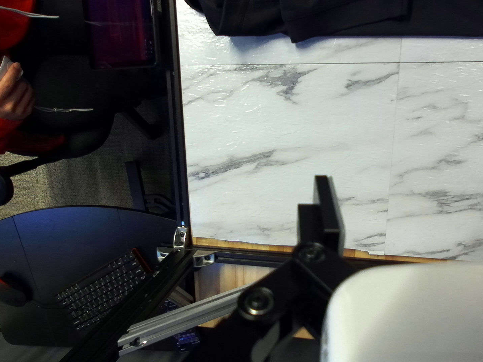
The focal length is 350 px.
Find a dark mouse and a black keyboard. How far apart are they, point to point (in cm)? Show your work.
Dark mouse: pixel (10, 293), depth ≈ 92.4 cm
Black keyboard: pixel (88, 298), depth ≈ 88.2 cm
Difference in the image plane ≈ 22.7 cm
Depth difference = 92.4 - 88.2 = 4.2 cm
Straight-line distance = √(difference in the image plane² + depth difference²) = √(22.7² + 4.2²) = 23.1 cm
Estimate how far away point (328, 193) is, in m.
0.130
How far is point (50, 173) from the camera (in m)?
1.601
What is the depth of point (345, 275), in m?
0.096
